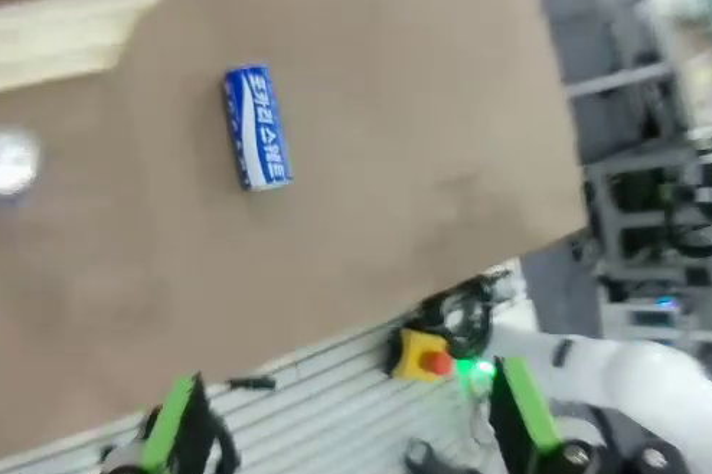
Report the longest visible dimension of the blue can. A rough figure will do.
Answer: 5 inches.
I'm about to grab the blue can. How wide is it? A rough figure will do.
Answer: 2 inches.
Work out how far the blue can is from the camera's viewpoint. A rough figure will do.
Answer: 21 inches.
